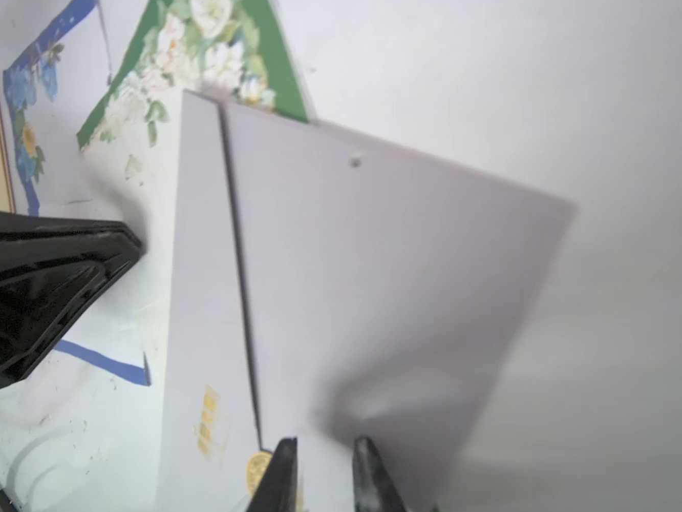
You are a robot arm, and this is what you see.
How far ahead, along the approach direction, is the envelope at <376, 263> from the gripper fingers? I need it in metres. Tell me briefly.
=> Something like 0.017 meters.
From the fingertips, how would one move along the gripper's axes to arrive at the green-bordered floral letter paper at <206, 40>? I need it in metres. Reply in plain English.
=> 0.039 meters left, 0.099 meters up and 0.065 meters forward to reach the green-bordered floral letter paper at <206, 40>.
left/right distance from the fingertips to the envelope at <376, 263>
I need it in metres. Tell me briefly.
=> Something like 0.013 meters right.
